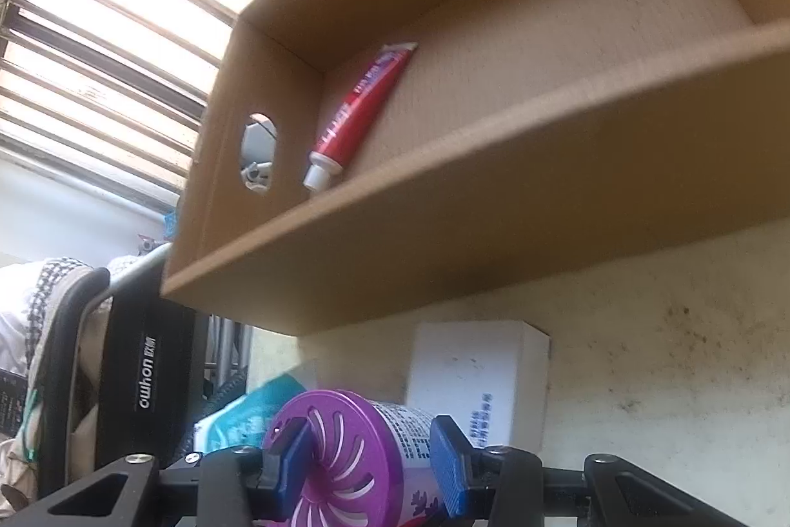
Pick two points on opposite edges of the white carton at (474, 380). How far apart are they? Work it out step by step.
Real size ≈ 6.6 cm
Opposite edges: (408, 374), (547, 388)
Apparent size = √((547 - 408)² + (388 - 374)²) = 140 px
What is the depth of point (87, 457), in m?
0.43
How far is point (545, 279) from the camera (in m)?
0.23
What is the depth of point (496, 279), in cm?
23.3
